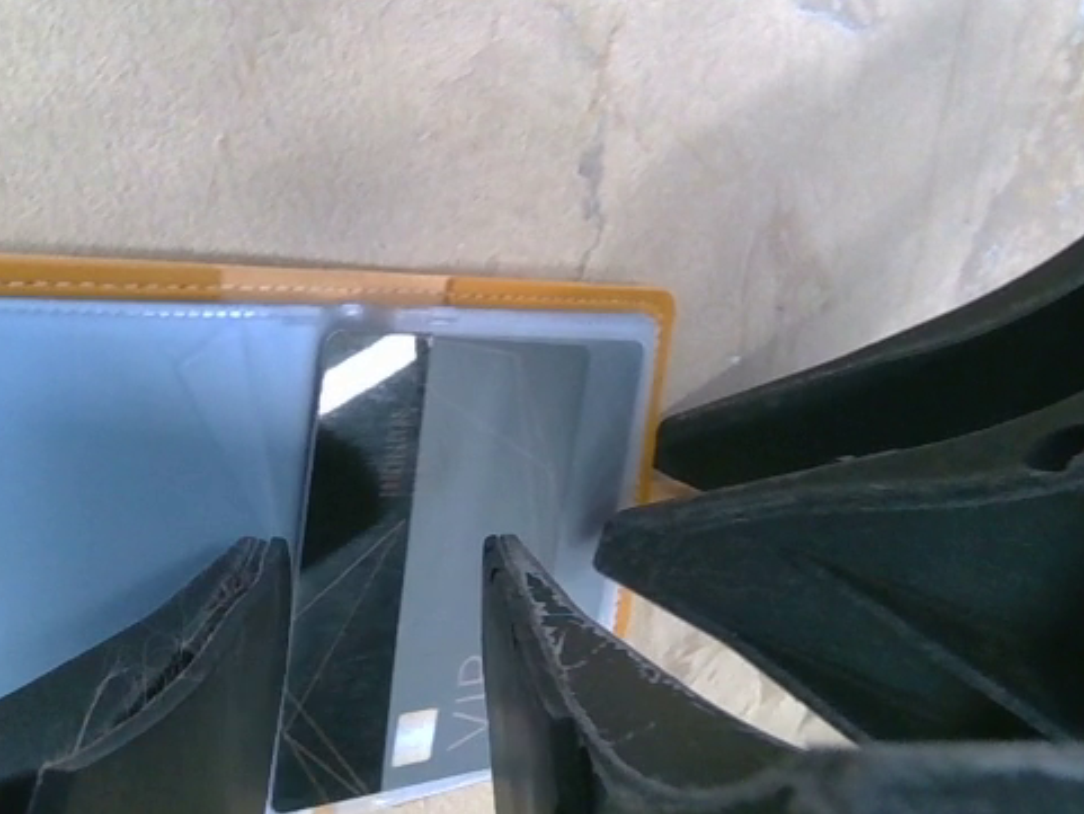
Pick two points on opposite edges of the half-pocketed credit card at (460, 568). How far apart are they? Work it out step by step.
Real size ≈ 9.2 cm
Endpoints: (437, 788), (488, 315)
Apparent size = √((488 − 437)² + (788 − 315)²) = 476 px
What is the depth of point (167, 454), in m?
0.146
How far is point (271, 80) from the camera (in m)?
0.145
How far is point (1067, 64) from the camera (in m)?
0.274
